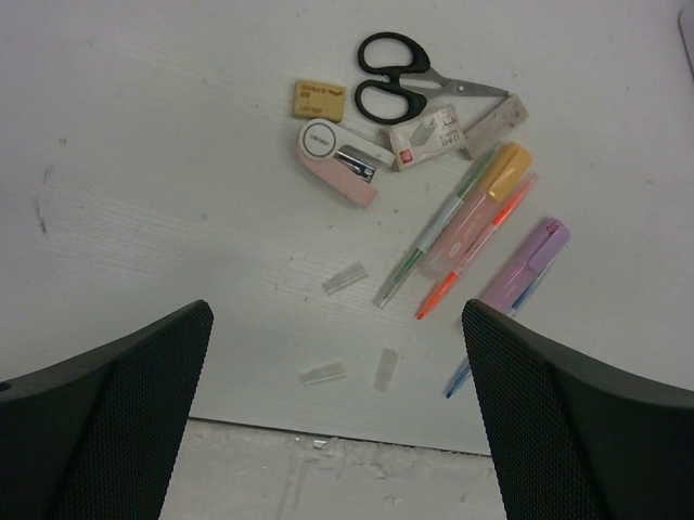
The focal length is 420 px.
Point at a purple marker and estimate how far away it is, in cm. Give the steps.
Pixel: (526, 265)
Endpoints: (514, 255), (538, 275)
Size in pixels = sqrt((538 - 514)^2 + (275 - 255)^2) = 31 px
Real size ≈ 2.5 cm
Depth = focal length * real size / size in pixels = 420 * 2.5 / 31 = 33.9 cm
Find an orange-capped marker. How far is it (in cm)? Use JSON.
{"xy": [477, 211], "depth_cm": 31.5}
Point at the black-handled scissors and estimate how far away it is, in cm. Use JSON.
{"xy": [390, 78], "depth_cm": 28.8}
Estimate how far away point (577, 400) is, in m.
0.076
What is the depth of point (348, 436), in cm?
34.3
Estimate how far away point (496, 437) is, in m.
0.118
